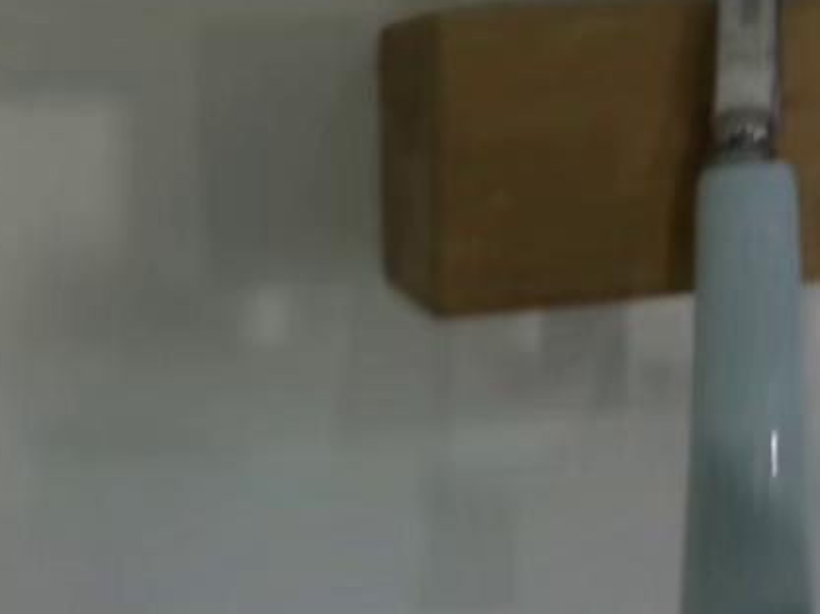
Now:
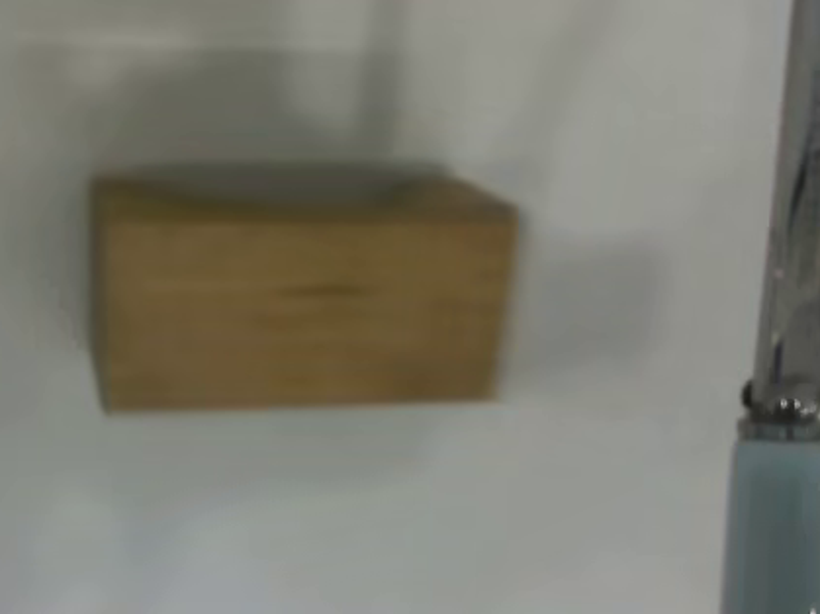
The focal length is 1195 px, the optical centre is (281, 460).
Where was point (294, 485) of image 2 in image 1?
[644, 443]
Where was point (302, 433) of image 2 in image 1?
[652, 370]
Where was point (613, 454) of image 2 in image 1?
out of view
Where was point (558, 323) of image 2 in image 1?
out of view
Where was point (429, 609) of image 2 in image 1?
out of view
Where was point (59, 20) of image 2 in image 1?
out of view
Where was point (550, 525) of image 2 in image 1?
out of view
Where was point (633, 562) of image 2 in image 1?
out of view
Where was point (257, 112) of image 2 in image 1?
out of view
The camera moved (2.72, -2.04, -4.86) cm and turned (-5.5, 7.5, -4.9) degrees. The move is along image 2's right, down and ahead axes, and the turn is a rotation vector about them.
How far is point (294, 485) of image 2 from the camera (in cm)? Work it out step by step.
In image 1: (644, 443)
Lens distortion: small
With the camera's turn undone = (644, 443) rotated by (5.5, -7.5, 4.9) degrees = (485, 354)
Disparity in x = 485 - 294 = 191 px
Pixels from centre = 485 - 281 = 204 px
Depth = (focal length * move right - pixels from centre * move ahead) / disparity = (1195 * 2.72 - 204 * (-4.86)) / 191 = (3250.4 - (-991.44)) / 191 = 4241.84 / 191 = 22.2 cm
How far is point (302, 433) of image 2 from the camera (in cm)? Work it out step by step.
In image 1: (652, 370)
Lens distortion: small
With the camera's turn undone = (652, 370) rotated by (5.5, -7.5, 4.9) degrees = (500, 283)
Disparity in x = 500 - 302 = 198 px
Pixels from centre = 500 - 281 = 219 px
Depth = (focal length * move right - pixels from centre * move ahead) / disparity = (1195 * 2.72 - 219 * (-4.86)) / 198 = (3250.4 - (-1064.34)) / 198 = 4314.74 / 198 = 21.8 cm
